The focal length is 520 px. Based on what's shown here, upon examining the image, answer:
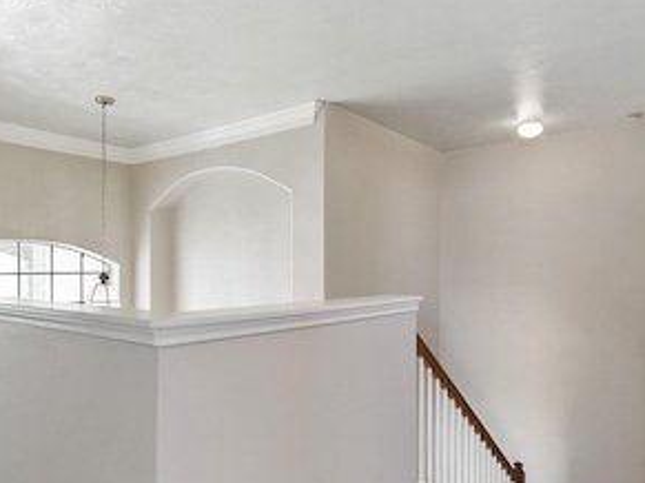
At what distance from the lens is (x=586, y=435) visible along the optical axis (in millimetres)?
4458

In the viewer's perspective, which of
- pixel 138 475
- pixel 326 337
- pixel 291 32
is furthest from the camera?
pixel 291 32

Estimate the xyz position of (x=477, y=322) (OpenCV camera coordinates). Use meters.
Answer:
(1.46, 0.80, 5.03)

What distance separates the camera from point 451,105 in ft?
12.7

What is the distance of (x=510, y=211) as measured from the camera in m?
4.93

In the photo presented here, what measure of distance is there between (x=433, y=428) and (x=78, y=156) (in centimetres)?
401

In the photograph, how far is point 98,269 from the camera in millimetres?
5308

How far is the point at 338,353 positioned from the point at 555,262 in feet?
11.2

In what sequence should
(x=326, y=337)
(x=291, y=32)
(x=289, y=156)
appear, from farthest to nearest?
(x=289, y=156), (x=291, y=32), (x=326, y=337)

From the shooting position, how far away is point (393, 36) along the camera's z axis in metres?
2.75

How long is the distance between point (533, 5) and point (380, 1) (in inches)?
27.2

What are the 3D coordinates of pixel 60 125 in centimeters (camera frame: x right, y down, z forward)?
(-225, -97, 437)

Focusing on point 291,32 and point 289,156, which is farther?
point 289,156

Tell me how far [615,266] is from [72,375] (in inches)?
171

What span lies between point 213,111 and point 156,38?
1274 mm

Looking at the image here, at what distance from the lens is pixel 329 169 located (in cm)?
379

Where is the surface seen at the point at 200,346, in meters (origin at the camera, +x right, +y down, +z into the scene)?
(-0.34, 0.29, 1.40)

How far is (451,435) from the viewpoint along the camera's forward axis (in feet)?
10.7

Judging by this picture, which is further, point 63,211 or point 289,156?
point 63,211

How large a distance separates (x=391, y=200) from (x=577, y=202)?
1.62 meters

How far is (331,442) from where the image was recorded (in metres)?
1.92

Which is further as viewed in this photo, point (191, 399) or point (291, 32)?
point (291, 32)

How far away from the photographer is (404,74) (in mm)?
3270
